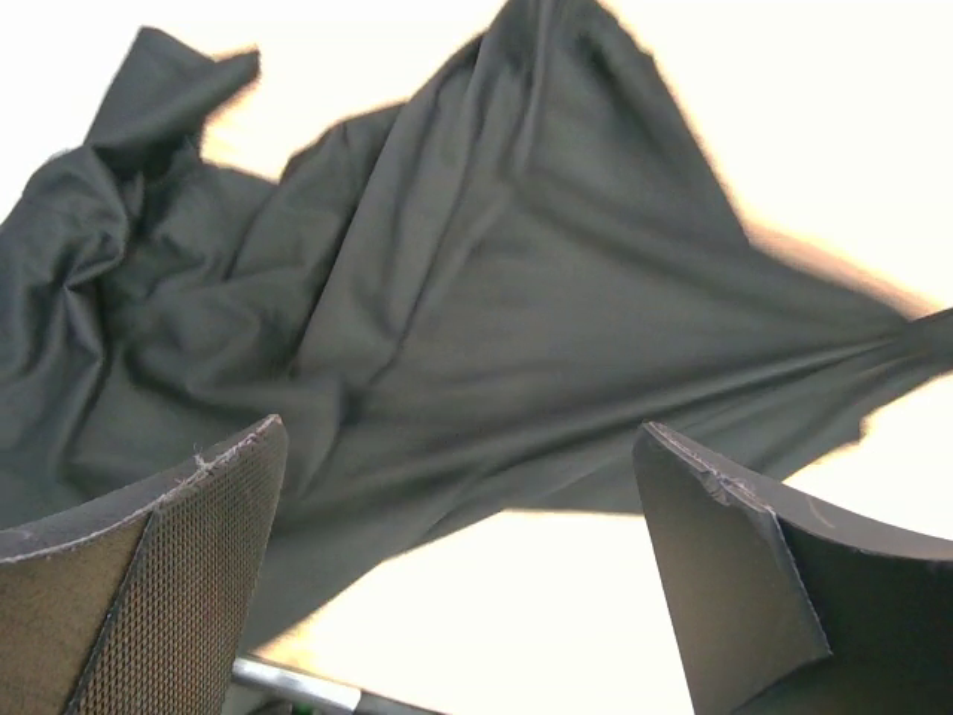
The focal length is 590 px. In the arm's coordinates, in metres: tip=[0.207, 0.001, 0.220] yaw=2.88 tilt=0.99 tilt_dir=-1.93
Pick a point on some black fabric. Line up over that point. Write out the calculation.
Black fabric: at (504, 268)
Where the gripper would land: (412, 426)
Error right in the image ≈ 0.055 m
Error up in the image ≈ 0.099 m
Image right, in the arm's axes = (cos(yaw), sin(yaw)) = (cos(2.88), sin(2.88)) = (-0.966, 0.259)
Image up, in the arm's axes = (-sin(yaw), cos(yaw)) = (-0.259, -0.966)
Move = error right · image right + error up · image up = 0.055 · (-0.966, 0.259) + 0.099 · (-0.259, -0.966) = (-0.079, -0.081) m
Target = tip + move = (0.207, 0.001) + (-0.079, -0.081) = (0.128, -0.080) m
Distance to move = √((-0.079)² + (-0.081)²) = 0.113 m
Lined up before the move (within 0.02 m)? 0.113 ≥ 0.02, so no
